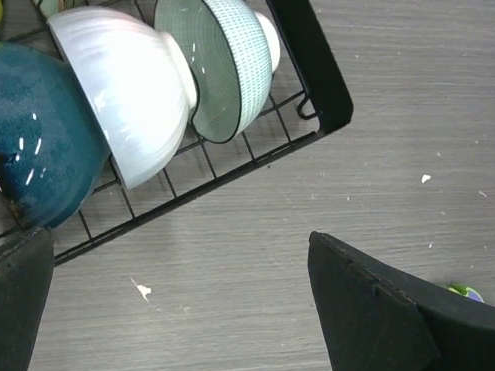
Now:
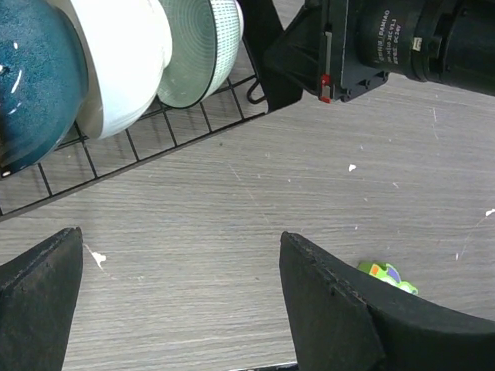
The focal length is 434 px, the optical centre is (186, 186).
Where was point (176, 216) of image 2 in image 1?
[222, 245]
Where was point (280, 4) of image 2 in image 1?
[336, 2]
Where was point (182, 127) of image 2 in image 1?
[226, 152]
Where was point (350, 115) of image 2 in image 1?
[424, 118]
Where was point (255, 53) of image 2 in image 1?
[301, 67]
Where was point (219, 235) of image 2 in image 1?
[268, 262]
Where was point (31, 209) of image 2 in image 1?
[77, 247]
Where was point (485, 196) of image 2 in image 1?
out of view
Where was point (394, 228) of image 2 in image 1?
[480, 244]
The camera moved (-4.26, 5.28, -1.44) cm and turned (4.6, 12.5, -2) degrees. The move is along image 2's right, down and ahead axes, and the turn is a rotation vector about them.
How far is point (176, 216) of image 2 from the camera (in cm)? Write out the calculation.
Same point in image 1: (222, 245)
Lens distortion: small
With the camera's turn undone = (222, 245) rotated by (-4.6, -12.5, 2) degrees = (124, 281)
Parallax in y = 281 - 216 = 65 px
Pixels from centre = 281 - 186 = 95 px
Depth = (focal length * move down - pixels from centre * move ahead) / parallax = (434 * 5.28 - 95 * (-1.44)) / 65 = (2291.52 - (-136.8)) / 65 = 2428.32 / 65 = 37.4 cm
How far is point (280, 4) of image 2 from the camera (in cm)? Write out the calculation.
Same point in image 1: (336, 2)
Lens distortion: small
With the camera's turn undone = (336, 2) rotated by (-4.6, -12.5, 2) degrees = (238, 53)
Parallax in y = 53 - 4 = 49 px
Pixels from centre = 53 - 186 = -133 px
Depth = (focal length * move down - pixels from centre * move ahead) / parallax = (434 * 5.28 - (-133) * (-1.44)) / 49 = (2291.52 - 191.52) / 49 = 2100 / 49 = 42.9 cm
